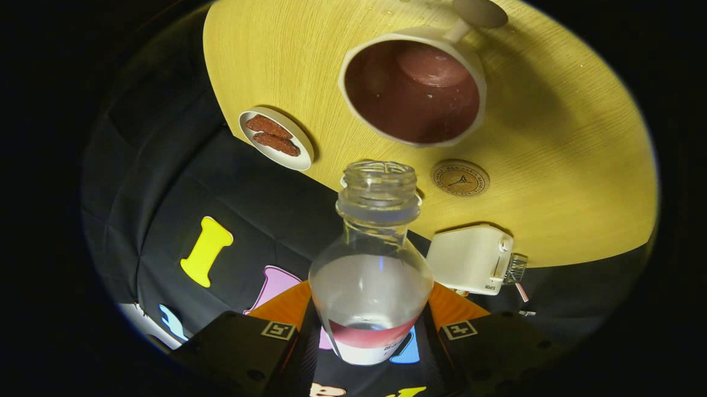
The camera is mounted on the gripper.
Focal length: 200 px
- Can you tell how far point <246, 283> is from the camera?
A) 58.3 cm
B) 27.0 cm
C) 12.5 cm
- A) 58.3 cm
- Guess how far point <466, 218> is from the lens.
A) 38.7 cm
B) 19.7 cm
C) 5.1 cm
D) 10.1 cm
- A) 38.7 cm
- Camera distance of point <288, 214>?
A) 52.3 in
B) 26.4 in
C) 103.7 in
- B) 26.4 in
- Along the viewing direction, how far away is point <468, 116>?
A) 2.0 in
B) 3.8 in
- B) 3.8 in
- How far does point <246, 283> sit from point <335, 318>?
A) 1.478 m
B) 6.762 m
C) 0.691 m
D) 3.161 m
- C) 0.691 m
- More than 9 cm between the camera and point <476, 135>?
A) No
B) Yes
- B) Yes
